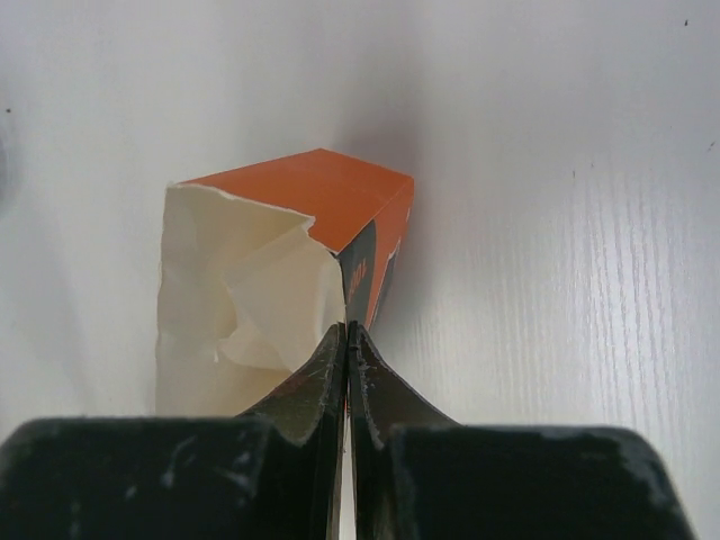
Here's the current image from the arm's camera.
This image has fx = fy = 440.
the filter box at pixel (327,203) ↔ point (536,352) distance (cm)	16
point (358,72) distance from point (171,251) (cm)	17
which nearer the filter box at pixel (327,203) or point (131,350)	filter box at pixel (327,203)
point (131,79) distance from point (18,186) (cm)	14
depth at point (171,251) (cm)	13
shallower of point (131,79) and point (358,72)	point (358,72)
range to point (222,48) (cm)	27
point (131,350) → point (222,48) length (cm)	23
